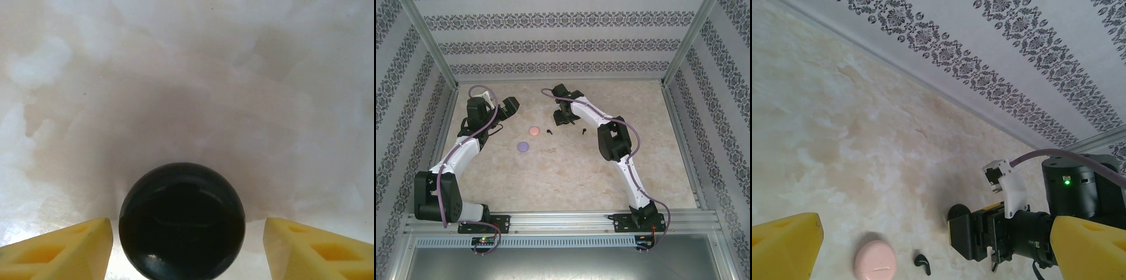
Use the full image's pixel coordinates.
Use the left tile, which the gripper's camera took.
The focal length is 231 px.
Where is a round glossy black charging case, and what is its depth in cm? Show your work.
Pixel: (182, 221)
Edge pixels: (119, 221), (244, 221)
Size in the image = 244 - 119 = 125 px
Real size ~ 4.7 cm
Distance from the camera = focal length * real size / size in the image = 231 * 4.7 / 125 = 8.7 cm
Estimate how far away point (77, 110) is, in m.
0.10
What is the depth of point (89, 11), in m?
0.09
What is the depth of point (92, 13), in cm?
9.0
